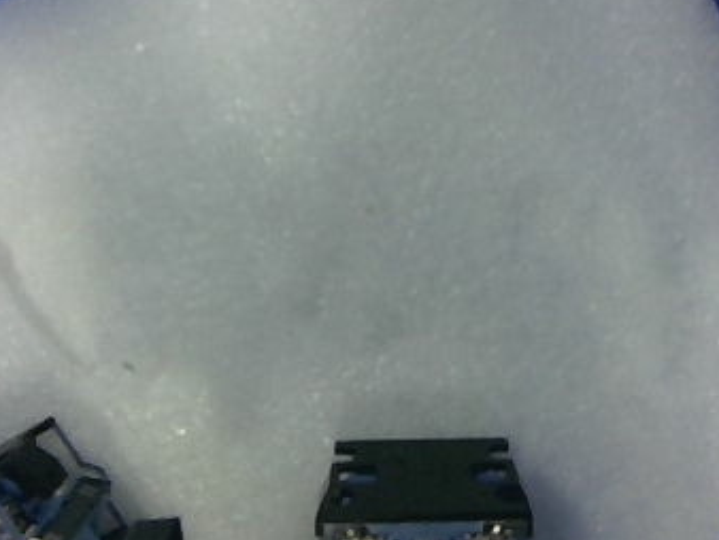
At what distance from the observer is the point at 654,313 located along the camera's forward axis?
0.588 feet

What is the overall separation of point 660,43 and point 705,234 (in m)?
0.035

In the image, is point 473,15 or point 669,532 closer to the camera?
point 473,15

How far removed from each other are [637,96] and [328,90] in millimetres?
54

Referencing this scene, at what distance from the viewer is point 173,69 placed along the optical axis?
0.556 feet

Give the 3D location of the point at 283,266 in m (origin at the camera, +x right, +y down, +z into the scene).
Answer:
(-0.014, -0.001, 0.178)

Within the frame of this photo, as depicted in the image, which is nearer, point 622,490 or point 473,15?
point 473,15

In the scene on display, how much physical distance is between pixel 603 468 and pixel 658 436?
1.2 centimetres

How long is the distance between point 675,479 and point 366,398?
0.196 ft

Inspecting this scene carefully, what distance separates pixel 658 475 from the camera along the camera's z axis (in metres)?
0.188

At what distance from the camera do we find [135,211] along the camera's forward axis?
0.578ft

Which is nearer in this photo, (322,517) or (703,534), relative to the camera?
(322,517)

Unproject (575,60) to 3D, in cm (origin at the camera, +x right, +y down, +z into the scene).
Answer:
(3.7, -3.6, 16.8)

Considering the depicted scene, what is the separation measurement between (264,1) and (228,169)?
30 millimetres

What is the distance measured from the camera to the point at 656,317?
0.589 feet

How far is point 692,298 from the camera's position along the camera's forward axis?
0.178 meters

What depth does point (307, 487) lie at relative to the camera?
0.190 m

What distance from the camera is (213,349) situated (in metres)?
0.183

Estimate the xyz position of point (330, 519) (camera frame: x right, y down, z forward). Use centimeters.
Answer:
(-0.5, 4.1, 16.6)

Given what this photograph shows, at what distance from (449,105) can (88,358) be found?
0.080 metres

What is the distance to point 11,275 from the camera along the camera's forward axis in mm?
180
